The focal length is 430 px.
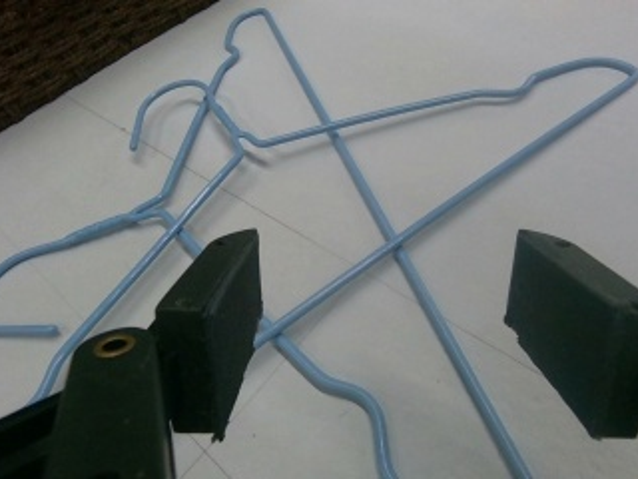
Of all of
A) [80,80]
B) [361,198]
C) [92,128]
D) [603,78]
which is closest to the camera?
[361,198]

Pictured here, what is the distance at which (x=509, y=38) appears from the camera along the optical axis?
0.277 metres

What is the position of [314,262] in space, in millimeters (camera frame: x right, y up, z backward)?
(-2, -10, -198)

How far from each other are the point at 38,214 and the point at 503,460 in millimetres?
264

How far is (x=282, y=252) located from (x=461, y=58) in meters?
0.177

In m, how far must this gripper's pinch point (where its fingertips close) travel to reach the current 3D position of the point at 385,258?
0.081

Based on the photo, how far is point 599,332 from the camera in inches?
2.69

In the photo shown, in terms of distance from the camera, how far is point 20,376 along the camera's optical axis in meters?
0.191

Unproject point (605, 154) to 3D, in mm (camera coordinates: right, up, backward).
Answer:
(140, 42, -203)

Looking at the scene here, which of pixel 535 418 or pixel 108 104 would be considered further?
pixel 108 104

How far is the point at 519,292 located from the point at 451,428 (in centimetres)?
7.3

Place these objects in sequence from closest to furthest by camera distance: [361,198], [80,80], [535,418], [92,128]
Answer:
[535,418], [361,198], [92,128], [80,80]

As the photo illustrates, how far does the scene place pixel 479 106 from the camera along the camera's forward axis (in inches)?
9.52

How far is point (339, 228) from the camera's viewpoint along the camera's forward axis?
0.679ft

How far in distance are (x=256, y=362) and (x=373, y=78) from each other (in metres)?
0.194

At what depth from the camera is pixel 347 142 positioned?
244mm

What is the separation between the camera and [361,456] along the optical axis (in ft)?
0.475

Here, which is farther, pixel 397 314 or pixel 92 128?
pixel 92 128

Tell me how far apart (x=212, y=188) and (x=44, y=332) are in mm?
101

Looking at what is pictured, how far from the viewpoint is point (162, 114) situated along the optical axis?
11.67 inches

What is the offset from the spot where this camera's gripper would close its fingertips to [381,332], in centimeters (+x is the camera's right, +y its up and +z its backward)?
(0.9, -3.0, -5.9)

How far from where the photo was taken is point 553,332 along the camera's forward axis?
0.265 feet

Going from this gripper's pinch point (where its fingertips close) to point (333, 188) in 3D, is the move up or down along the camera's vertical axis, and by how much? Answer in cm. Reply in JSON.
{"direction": "up", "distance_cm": 3.3}

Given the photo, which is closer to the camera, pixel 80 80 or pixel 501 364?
pixel 501 364

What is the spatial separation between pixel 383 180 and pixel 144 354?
6.79 inches

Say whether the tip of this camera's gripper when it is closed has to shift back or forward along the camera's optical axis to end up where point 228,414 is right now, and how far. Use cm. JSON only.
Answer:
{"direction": "back", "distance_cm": 3.2}

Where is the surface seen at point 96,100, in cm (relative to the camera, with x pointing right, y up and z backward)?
(-16.0, 10.0, -32.2)
